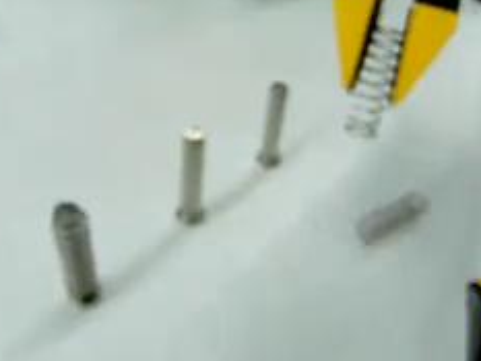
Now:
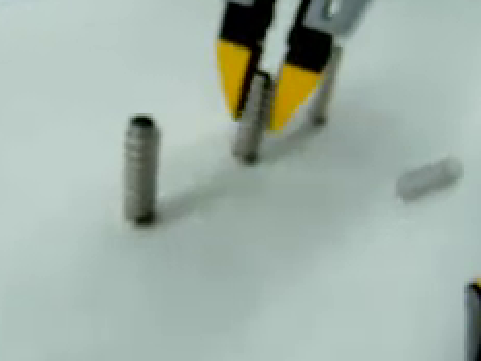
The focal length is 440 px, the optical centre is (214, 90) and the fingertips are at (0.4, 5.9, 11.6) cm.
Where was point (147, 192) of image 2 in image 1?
[86, 274]
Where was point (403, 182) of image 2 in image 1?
[364, 223]
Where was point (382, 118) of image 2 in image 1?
[339, 153]
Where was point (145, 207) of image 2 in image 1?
[87, 287]
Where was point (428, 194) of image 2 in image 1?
[392, 232]
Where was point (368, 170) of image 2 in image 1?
[327, 210]
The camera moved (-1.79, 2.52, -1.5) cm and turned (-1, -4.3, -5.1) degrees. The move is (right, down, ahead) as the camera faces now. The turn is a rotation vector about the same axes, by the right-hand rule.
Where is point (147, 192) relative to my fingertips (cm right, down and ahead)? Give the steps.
In image 1: (86, 274)
Lens distortion: too large to triangulate
Depth ~ 19.8 cm
Right of the camera = (x - centre x) * depth / focal length = (147 - 214) * 19.8 / 440 = -3.0 cm
Down from the camera = (y - centre y) * depth / focal length = (192 - 90) * 19.8 / 440 = 4.6 cm
From the fingertips = (right, down, depth) - fingertips = (-3.0, 4.6, 19.8) - (0.4, 5.9, 11.6) = (-3.4, -1.3, 8.2) cm
Between the fingers? no
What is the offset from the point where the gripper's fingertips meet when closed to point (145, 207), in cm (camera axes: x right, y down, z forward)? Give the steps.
In image 1: (87, 287)
Lens distortion: too large to triangulate
Depth ~ 20.2 cm
Right of the camera ~ -3.3 cm
Down from the camera ~ 5.5 cm
From the fingertips = (right, down, depth) - fingertips = (-3.3, 5.5, 20.2) - (0.4, 5.9, 11.6) = (-3.7, -0.4, 8.6) cm
Between the fingers? no
